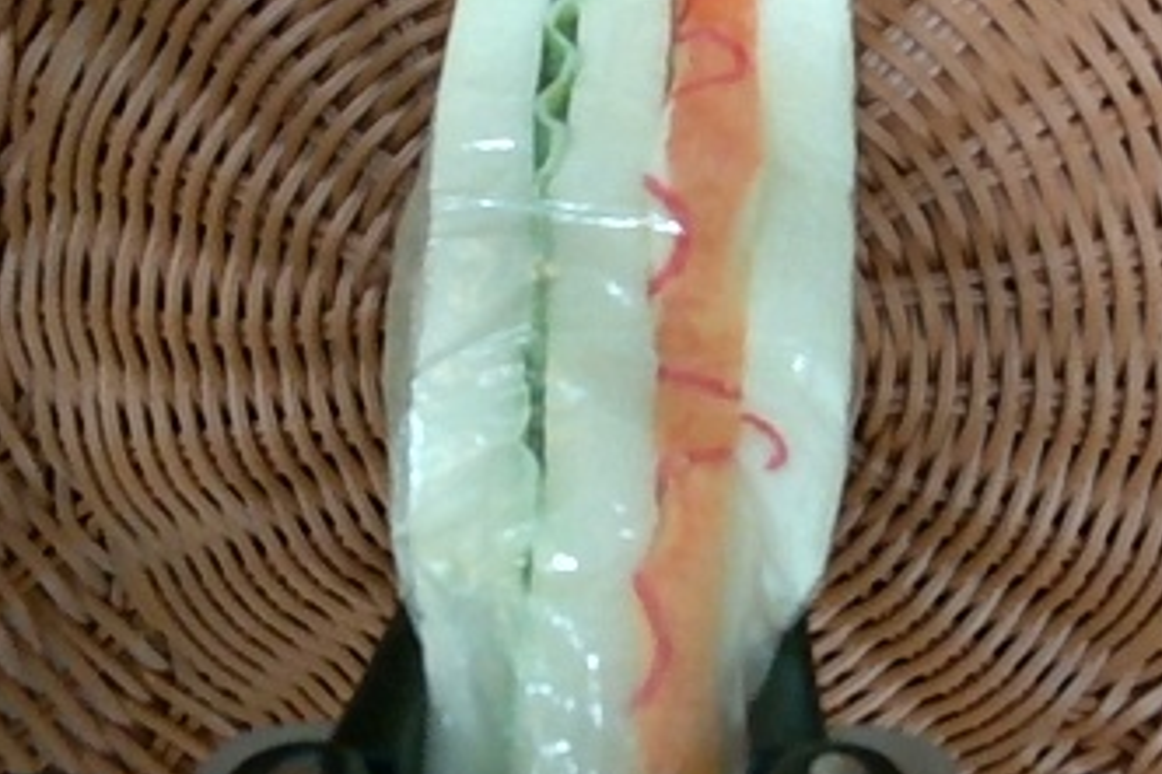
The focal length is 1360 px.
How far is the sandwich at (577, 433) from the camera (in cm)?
14.0
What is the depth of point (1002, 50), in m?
0.208
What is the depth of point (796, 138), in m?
0.151
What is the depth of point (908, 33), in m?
0.208
